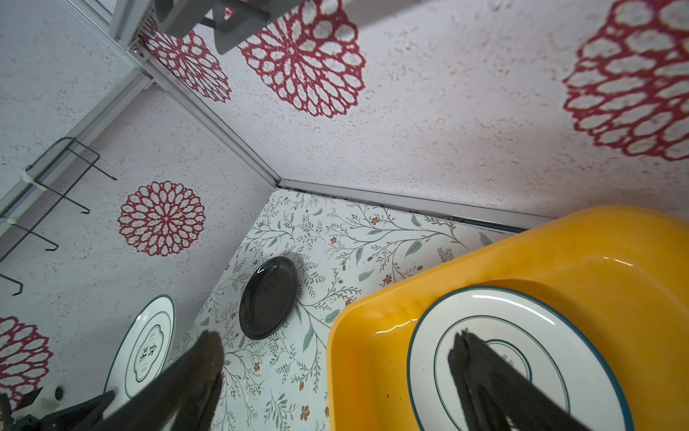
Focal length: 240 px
Compute the distance along the gripper's forward axis from the finger tips to the black plate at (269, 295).
a: 97.4 centimeters b: 44.3 centimeters c: 29.8 centimeters d: 65.7 centimeters
c

State the lateral offset of the shallow rectangular yellow-orange plastic bin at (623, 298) with respect to the gripper tips.
a: right: 27.4 centimeters b: left: 27.4 centimeters
a

How far away from the viewer does the shallow rectangular yellow-orange plastic bin sit?
a: 12.5 centimeters b: 23.2 centimeters c: 43.3 centimeters
b

Figure out whether the black plate lies left or right of the hand.
a: right b: left
b

